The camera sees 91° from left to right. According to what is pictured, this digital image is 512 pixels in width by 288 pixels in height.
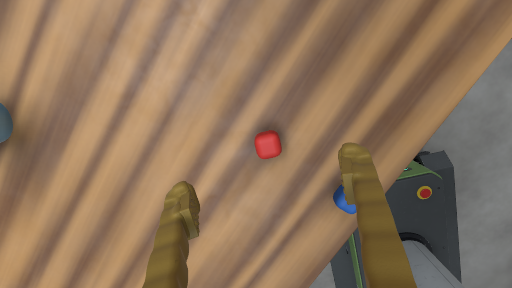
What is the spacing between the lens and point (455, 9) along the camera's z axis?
234 mm

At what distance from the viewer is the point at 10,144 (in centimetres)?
28.0

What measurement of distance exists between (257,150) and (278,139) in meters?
0.023

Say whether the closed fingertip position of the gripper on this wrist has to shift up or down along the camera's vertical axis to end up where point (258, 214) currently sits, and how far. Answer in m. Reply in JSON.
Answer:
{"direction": "down", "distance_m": 0.058}

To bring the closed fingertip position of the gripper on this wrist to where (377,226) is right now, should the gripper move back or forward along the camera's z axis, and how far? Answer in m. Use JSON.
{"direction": "back", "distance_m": 0.084}

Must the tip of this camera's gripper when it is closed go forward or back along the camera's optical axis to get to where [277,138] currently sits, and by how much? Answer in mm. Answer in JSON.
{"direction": "forward", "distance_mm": 75}

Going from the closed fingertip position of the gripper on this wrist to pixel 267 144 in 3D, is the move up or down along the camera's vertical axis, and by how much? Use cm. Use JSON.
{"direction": "up", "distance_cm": 2.3}

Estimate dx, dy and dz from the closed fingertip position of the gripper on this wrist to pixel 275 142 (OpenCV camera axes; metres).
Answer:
(0.012, -0.025, 0.074)

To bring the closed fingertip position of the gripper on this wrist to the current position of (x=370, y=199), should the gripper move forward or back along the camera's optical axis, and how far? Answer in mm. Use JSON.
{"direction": "back", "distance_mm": 67}

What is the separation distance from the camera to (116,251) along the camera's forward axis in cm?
31.4

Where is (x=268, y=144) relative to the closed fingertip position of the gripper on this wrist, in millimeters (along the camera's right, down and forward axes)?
(5, -23, 74)

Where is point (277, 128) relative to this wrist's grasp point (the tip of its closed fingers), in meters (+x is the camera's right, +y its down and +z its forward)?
(0.016, -0.040, 0.096)

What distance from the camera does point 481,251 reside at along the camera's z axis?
3.847ft

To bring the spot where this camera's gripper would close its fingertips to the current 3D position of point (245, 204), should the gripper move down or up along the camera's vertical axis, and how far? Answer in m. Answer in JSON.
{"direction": "down", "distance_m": 0.046}

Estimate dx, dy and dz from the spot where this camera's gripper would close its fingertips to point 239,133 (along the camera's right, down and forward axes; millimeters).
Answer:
(-25, -35, 98)

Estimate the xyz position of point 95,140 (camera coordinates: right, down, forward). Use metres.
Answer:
(-0.175, -0.004, 0.276)

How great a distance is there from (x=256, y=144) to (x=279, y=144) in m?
0.023

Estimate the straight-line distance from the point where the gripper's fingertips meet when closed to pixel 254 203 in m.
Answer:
0.128

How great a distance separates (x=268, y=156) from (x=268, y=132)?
0.078 ft

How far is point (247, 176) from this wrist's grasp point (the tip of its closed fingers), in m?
0.113
